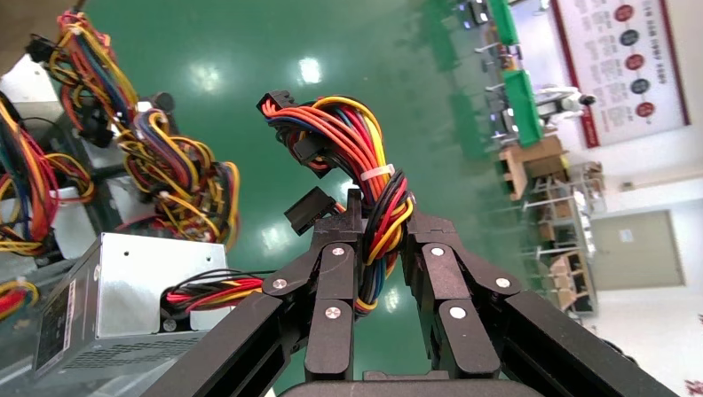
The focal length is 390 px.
Query: Identify whichever of the point at (x=227, y=346) and the point at (x=622, y=252) lies farther from the camera. Format: JSON
Result: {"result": "point at (x=622, y=252)"}
Query: Determine the distance from the point at (x=93, y=115) to the point at (x=514, y=312). In centimetres, please. Round it. Format: JSON
Result: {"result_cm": 41}
Query: Measure how far the point at (x=622, y=252) and the point at (x=63, y=178) are from each other. In centimetres, please. Round it. Format: JSON
Result: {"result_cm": 782}
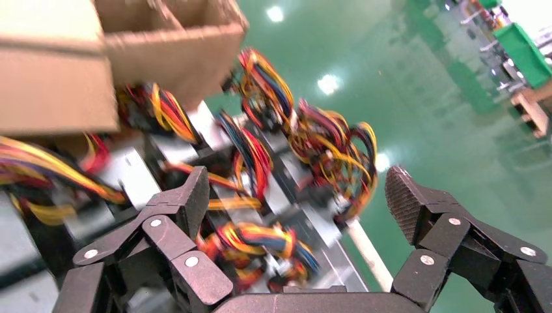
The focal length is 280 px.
Query: Identify whichever of the point at (x=351, y=154) and the point at (x=368, y=268) lies farther from the camera. Format: JSON
Result: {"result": "point at (x=368, y=268)"}
Query: Determine the distance from the point at (x=286, y=152) to the point at (x=75, y=205). In centimetres, please. Round it. Format: JSON
Result: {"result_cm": 25}
Query: Measure how far the point at (x=222, y=163) and the point at (x=368, y=268) are from each other. In centimetres, please. Round it. Format: JSON
Result: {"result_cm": 34}
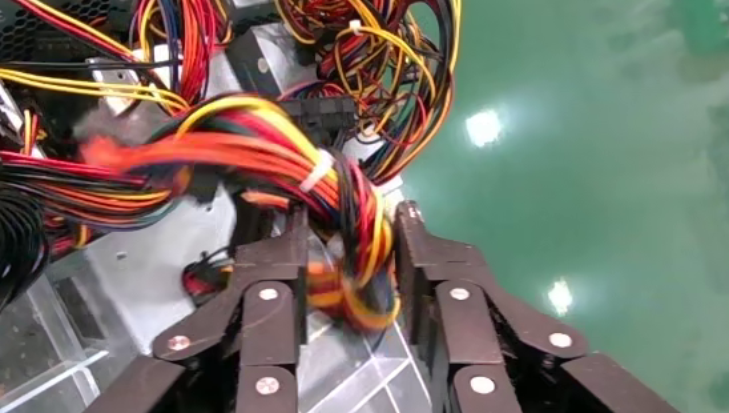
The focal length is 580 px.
Query: Identify whichever of the point at (x=483, y=411) and the point at (x=39, y=148) lies farther from the camera. Format: JSON
Result: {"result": "point at (x=39, y=148)"}
Query: Determine the distance from the point at (x=39, y=148) to the point at (x=315, y=17). In centimetres, please. Round it. Format: JSON
Result: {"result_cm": 20}
Query: Measure how far the point at (x=447, y=45) and the point at (x=483, y=411) are from each other. In centimetres, please. Round it. Format: JSON
Result: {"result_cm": 28}
